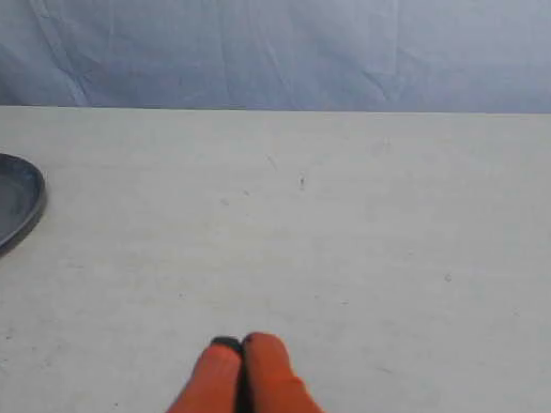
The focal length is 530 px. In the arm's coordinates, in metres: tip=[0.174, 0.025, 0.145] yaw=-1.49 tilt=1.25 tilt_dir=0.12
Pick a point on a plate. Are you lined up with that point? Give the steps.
Plate: at (5, 229)
Where the gripper would land if lowered vertically: below the picture
Error right in the picture ≈ -0.236 m
Error up in the picture ≈ 0.311 m
Picture right, in the arm's axes = (cos(yaw), sin(yaw)) = (cos(-1.49), sin(-1.49)) = (0.081, -0.997)
Picture up, in the arm's axes = (-sin(yaw), cos(yaw)) = (0.997, 0.081)
Move = error right * picture right + error up * picture up = -0.236 * (0.081, -0.997) + 0.311 * (0.997, 0.081) = (0.291, 0.260) m
Target = tip + move = (0.174, 0.025) + (0.291, 0.260) = (0.465, 0.285) m
Length of the move = sqrt(0.291^2 + 0.260^2) = 0.390 m
Lined up (within 0.02 m)? 0.390 >= 0.02, so no
